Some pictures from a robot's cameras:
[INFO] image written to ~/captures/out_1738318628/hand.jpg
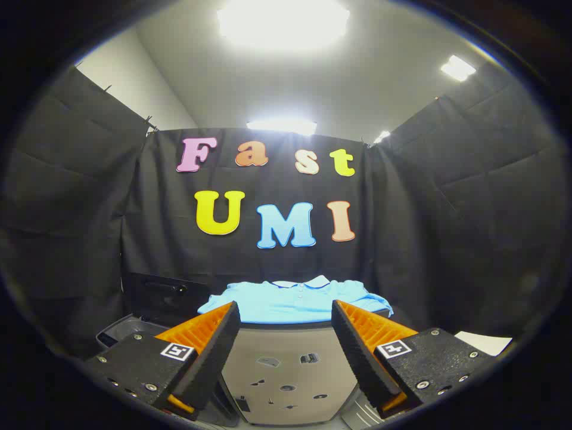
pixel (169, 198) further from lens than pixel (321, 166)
no
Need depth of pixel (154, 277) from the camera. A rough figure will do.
543mm
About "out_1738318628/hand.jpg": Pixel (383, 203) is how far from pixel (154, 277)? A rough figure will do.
1354mm
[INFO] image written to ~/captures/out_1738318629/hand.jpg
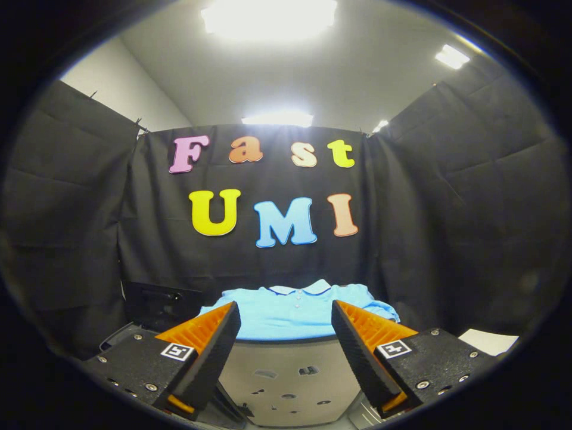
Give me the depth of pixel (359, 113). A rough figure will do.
2725mm
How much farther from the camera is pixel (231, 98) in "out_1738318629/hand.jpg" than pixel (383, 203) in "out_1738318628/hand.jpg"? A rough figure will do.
1194mm
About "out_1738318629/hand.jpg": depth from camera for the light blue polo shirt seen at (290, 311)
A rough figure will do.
362mm
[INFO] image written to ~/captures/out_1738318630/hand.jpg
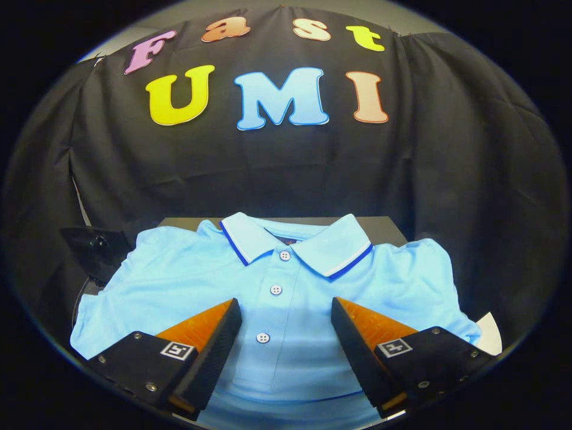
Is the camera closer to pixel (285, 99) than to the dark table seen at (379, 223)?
no
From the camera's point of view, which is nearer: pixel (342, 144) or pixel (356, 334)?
pixel (356, 334)
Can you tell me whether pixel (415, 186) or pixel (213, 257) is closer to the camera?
pixel (213, 257)
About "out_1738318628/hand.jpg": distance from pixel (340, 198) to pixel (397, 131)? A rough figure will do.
740mm
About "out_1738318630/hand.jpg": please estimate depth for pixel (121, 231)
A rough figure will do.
721mm
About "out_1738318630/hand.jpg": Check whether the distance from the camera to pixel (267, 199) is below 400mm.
no
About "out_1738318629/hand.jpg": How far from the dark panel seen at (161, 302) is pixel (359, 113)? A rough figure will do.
3602mm
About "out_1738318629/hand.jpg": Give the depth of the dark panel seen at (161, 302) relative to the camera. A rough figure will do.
504mm
